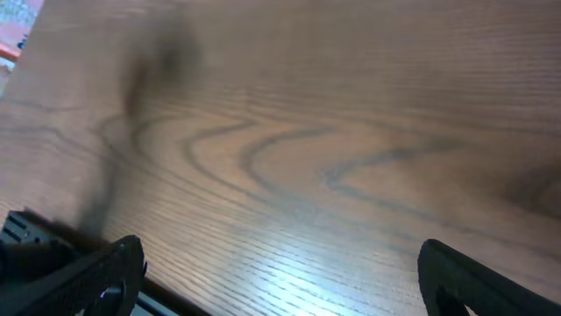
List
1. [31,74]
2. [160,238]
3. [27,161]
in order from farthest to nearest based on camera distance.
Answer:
[31,74] > [27,161] > [160,238]

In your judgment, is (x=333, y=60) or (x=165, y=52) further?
(x=165, y=52)

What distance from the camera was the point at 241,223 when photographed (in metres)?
0.288

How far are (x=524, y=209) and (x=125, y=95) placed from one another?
0.498 m

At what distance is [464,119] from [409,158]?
5.0 centimetres

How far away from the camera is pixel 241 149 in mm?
313

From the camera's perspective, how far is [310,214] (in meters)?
0.258

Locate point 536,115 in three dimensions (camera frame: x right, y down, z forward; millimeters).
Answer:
(184, -29, 201)

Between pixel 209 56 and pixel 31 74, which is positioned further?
pixel 31 74

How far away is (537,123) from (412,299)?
0.154m

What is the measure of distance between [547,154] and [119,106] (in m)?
0.508

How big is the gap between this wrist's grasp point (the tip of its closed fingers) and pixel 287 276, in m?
0.173

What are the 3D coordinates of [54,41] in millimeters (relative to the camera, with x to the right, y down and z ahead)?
(-505, -260, 637)

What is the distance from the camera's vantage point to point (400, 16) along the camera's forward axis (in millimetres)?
268

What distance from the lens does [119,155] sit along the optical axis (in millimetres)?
412

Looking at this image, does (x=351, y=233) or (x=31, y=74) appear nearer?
(x=351, y=233)

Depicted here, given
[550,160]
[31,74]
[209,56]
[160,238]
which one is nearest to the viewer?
[550,160]

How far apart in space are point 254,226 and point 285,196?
43 mm

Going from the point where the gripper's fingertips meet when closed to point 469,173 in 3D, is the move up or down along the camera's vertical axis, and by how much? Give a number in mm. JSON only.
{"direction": "up", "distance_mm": 23}

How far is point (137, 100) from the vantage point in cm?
42.9

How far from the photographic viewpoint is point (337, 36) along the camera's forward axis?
0.294m

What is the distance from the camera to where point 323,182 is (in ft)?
0.855

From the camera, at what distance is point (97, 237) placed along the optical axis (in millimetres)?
387

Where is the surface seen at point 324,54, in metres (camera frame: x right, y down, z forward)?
(0.049, -0.106, 0.296)

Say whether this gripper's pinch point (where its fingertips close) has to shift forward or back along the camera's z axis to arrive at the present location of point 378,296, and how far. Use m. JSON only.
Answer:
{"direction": "forward", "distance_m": 0.121}

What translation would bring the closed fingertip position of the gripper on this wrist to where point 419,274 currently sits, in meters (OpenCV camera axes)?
(0.048, 0.005, 0.001)

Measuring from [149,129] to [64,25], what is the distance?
1.522 feet
